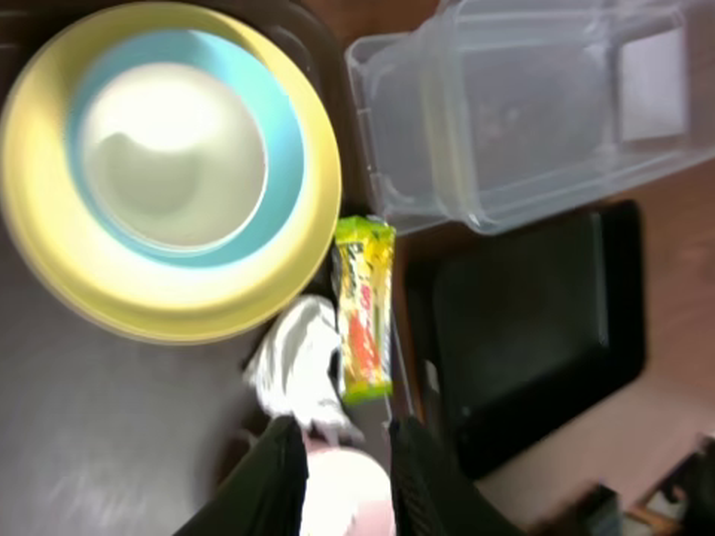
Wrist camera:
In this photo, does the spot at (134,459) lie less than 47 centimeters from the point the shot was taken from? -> Yes.
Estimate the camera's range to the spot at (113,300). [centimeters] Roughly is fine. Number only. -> 26
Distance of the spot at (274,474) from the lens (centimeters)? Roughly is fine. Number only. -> 7
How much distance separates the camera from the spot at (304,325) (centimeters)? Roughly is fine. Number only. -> 32
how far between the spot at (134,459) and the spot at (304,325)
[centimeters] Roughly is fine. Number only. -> 13
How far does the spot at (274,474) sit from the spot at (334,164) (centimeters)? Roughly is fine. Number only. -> 26
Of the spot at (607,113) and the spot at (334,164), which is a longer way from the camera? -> spot at (607,113)
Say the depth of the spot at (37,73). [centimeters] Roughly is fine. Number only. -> 23
